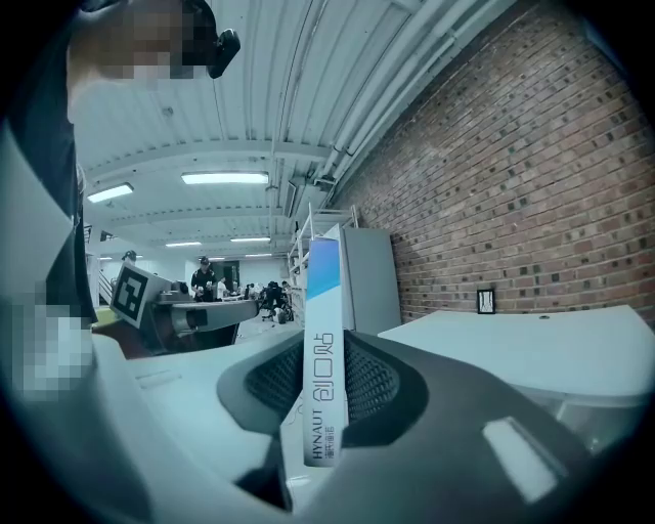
The z-distance from the camera to the spot at [353, 275] is 3.9 feet.
A string stretched from the spot at [396, 144] to the spot at [471, 270] would measure 4.2 feet.
The vector from the spot at [353, 275] to the spot at [306, 227] has a length of 3.9 feet.
The spot at [389, 204] appears at a camera distance of 4.8 feet.
From where the picture was taken, the spot at [396, 144] is about 4.1 feet away.
